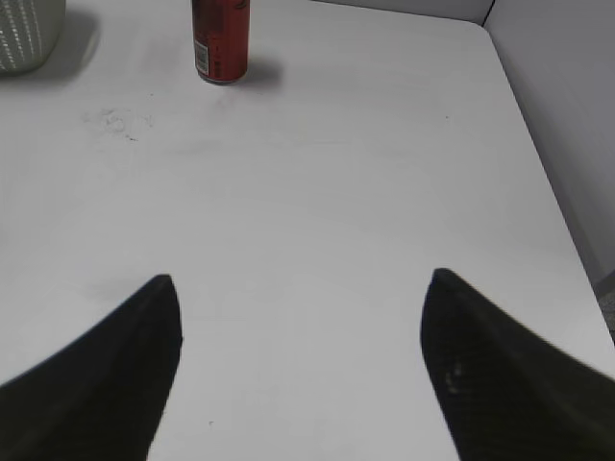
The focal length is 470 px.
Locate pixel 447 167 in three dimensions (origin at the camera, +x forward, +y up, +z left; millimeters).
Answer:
(468, 45, -137)

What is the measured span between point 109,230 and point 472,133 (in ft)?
1.217

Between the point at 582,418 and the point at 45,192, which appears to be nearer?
the point at 582,418

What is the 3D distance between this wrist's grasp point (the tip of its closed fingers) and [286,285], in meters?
0.244

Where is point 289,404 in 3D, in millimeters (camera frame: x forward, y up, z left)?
(310, -126, 13)

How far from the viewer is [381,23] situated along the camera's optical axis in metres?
0.617

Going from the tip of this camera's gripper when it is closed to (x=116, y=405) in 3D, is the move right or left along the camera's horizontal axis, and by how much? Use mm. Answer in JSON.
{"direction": "left", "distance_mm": 32}

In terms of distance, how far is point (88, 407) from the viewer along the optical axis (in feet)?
0.236

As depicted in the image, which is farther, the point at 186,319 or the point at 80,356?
the point at 186,319

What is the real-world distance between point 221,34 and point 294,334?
29.4 centimetres

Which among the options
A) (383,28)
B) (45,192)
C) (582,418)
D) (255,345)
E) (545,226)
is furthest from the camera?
(383,28)

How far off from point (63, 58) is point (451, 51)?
447 millimetres

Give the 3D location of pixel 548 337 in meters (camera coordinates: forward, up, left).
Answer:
(0.367, -0.096, -0.184)

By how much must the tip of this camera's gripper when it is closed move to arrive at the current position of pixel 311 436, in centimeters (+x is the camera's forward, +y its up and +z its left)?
(17.8, -11.6, -0.3)

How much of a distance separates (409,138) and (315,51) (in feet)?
0.546

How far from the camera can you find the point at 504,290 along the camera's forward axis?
1.274ft

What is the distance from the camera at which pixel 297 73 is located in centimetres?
52.9

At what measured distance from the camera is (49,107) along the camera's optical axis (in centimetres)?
44.5

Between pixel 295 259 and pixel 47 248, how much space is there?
0.611 feet

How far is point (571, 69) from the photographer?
1.629 feet

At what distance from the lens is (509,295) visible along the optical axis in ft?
1.267

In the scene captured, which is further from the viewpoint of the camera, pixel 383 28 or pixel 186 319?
pixel 383 28

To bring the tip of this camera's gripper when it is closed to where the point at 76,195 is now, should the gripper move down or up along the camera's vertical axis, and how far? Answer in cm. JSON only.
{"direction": "up", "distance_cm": 4.0}

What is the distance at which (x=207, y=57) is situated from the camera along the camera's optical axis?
1.560 feet

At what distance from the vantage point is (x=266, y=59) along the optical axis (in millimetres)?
537

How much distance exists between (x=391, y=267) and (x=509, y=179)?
0.174 m

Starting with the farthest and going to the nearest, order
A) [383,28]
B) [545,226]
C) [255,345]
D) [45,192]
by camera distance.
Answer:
1. [383,28]
2. [545,226]
3. [45,192]
4. [255,345]
